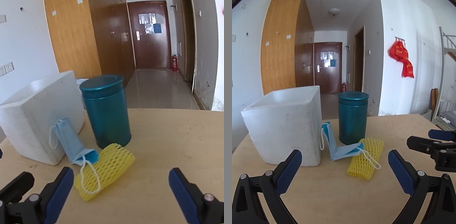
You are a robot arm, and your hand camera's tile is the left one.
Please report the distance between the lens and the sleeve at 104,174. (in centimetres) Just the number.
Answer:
20.7
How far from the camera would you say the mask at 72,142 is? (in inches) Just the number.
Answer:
11.1
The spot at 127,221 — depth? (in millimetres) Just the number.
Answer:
156
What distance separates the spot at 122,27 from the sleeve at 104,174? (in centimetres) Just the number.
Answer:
290.8
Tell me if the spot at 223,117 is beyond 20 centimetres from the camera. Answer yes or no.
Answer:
Yes.
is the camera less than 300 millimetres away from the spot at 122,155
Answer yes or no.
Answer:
Yes.
